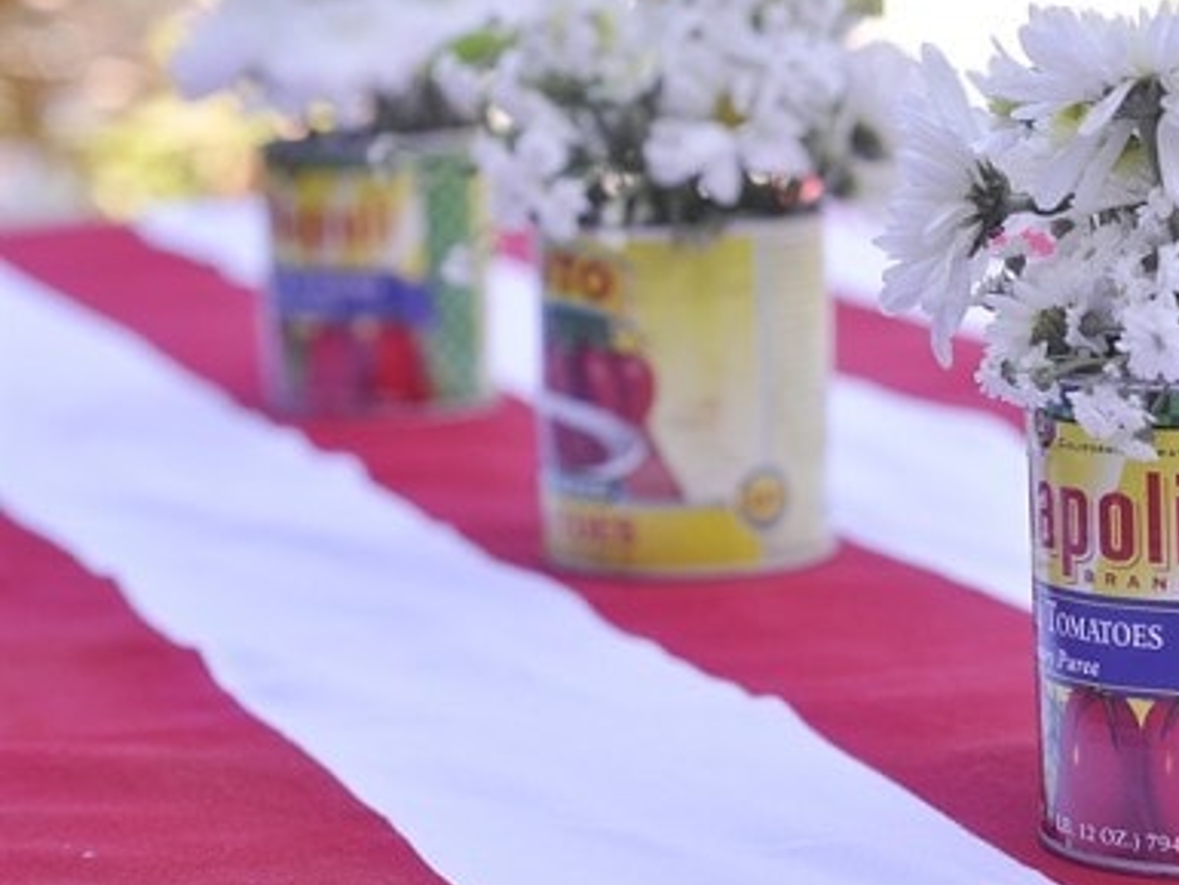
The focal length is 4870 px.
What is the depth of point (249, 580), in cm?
161.7
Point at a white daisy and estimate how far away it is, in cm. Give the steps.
Position in the image: (935, 203)
Edges: (938, 359), (941, 53)
Size in the image = sqrt((941 - 938)^2 + (359 - 53)^2) = 306 px
Physical size ≈ 7.6 cm
Depth = focal length * physical size / size in the image = 4870 * 7.6 / 306 = 121.0 cm
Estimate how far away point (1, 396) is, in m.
2.018
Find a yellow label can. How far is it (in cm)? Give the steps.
Position in the image: (687, 399)
Edges: (666, 574), (705, 234)
Size in the image = sqrt((705 - 666)^2 + (574 - 234)^2) = 342 px
Physical size ≈ 11.2 cm
Depth = focal length * physical size / size in the image = 4870 * 11.2 / 342 = 159.5 cm
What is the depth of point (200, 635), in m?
1.524
